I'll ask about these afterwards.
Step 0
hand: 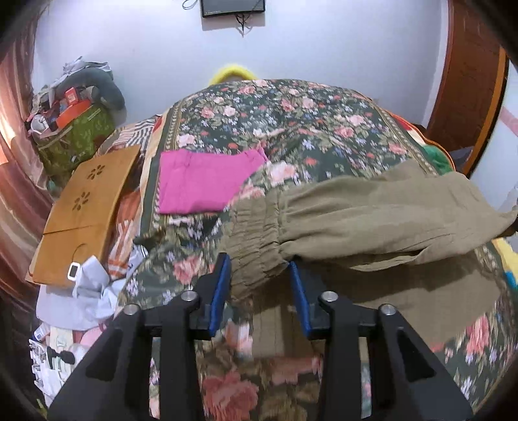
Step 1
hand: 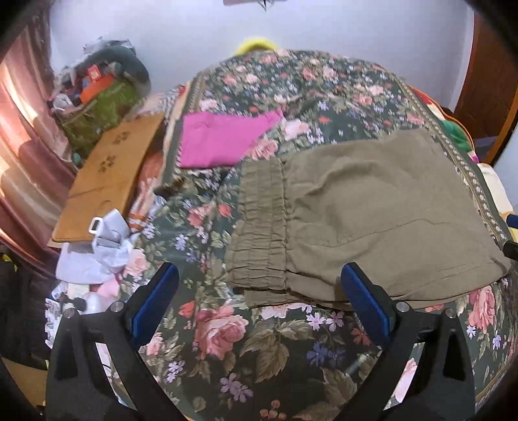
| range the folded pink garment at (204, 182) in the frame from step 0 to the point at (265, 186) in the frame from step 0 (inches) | 5.7 |
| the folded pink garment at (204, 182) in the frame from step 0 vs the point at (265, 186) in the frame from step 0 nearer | point at (265, 186) in the frame from step 0 |
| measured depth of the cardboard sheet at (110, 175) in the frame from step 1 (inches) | 17.9 |
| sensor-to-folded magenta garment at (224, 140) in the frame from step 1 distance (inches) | 16.3 |
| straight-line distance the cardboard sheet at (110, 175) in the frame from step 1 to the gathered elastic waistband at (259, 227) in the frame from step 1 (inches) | 20.7 |
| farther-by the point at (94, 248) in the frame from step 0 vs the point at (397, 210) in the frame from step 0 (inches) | 7.6 |
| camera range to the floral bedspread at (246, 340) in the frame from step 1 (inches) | 5.2 |
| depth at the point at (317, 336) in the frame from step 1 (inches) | 4.6 |
